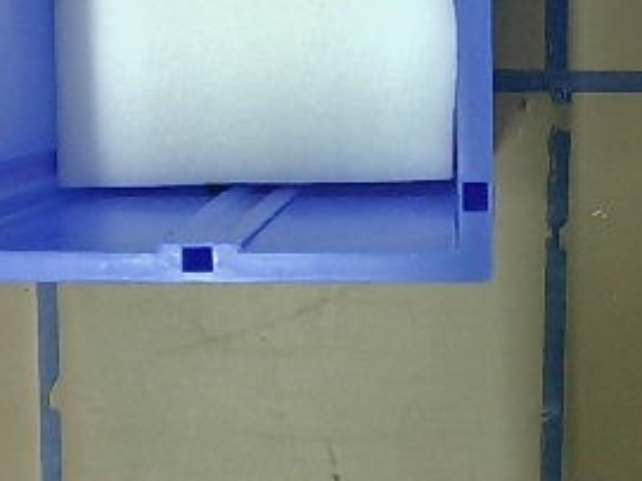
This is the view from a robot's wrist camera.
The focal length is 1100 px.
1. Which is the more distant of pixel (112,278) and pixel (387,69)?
pixel (387,69)
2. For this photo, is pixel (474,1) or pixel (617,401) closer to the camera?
pixel (474,1)
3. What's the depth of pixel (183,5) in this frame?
471 mm
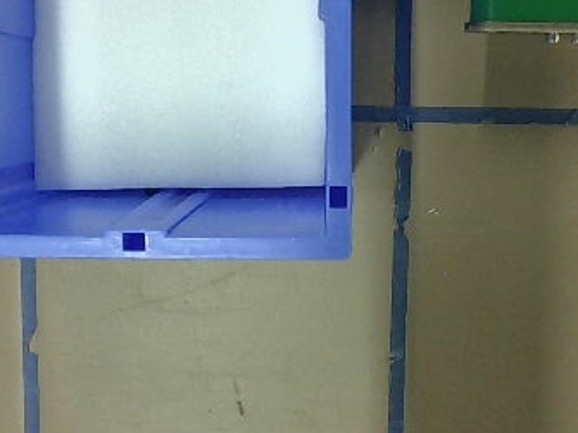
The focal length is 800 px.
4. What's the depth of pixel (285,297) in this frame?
517 mm
